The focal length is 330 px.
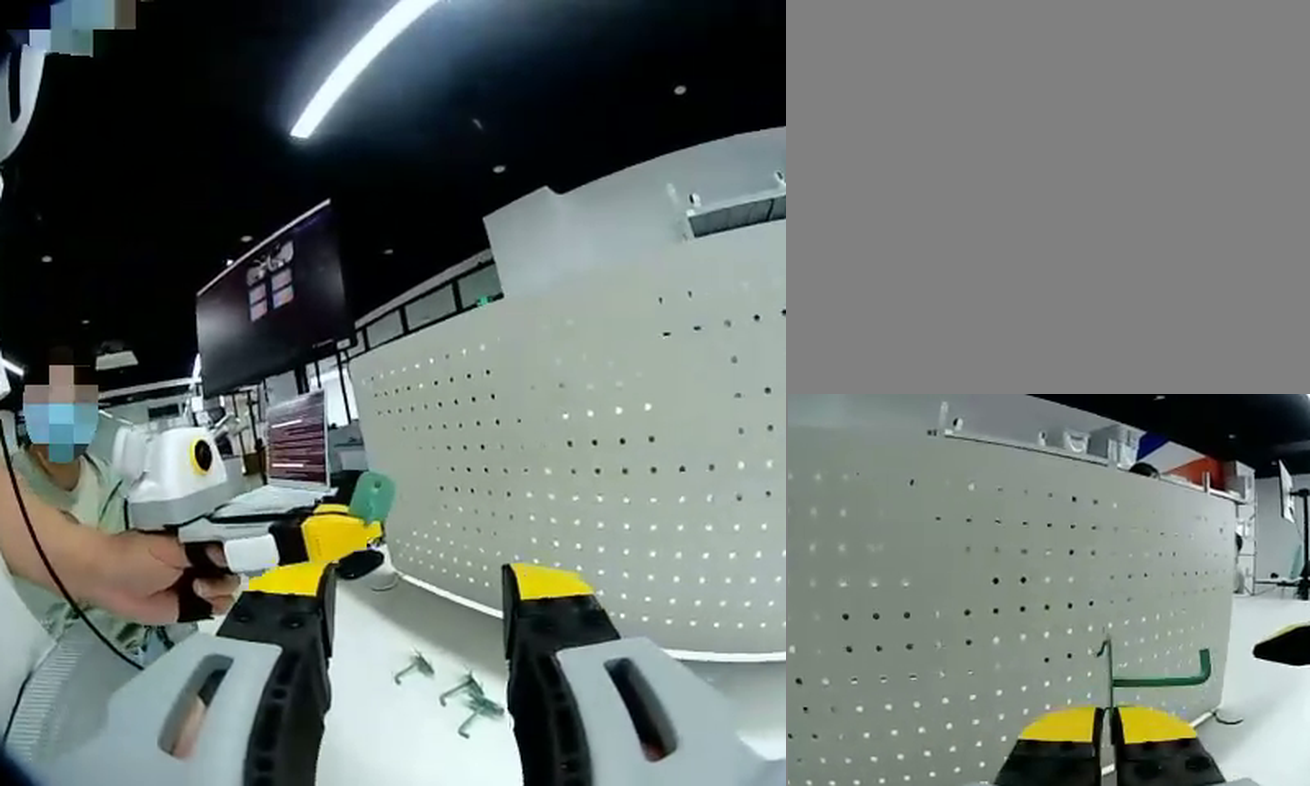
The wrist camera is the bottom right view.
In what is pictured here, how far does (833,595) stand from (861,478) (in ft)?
0.29

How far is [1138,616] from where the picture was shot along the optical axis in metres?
0.37

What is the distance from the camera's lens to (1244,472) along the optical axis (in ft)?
14.03

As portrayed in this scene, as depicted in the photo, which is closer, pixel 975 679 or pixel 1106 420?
pixel 975 679

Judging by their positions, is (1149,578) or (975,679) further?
(1149,578)

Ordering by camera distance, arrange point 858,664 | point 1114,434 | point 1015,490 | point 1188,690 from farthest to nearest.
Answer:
point 1114,434 → point 1188,690 → point 1015,490 → point 858,664

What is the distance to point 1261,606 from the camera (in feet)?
4.78

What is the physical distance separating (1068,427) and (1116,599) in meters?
3.17

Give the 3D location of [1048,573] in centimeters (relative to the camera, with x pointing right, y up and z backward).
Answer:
(-0.1, 1.5, -30.2)

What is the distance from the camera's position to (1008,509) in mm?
273

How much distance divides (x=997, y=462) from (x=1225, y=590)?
15.81 inches

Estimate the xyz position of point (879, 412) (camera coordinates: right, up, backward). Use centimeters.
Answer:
(-147.2, 139.0, -215.1)

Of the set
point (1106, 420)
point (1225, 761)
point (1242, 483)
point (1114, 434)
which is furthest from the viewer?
point (1242, 483)

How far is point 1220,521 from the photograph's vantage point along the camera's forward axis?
441 mm

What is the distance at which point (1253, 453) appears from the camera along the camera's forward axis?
3.89 meters

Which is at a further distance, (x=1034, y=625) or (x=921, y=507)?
(x=1034, y=625)

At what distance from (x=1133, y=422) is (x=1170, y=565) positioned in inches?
141.59

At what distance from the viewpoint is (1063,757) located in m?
0.08

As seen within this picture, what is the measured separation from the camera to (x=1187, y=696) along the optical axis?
44.4cm

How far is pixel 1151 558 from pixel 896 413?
8.946 feet

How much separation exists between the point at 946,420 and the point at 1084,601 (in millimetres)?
2114

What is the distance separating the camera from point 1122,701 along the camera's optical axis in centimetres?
37.1

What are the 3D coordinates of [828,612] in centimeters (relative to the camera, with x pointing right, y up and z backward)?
(-17.1, -2.2, -21.0)
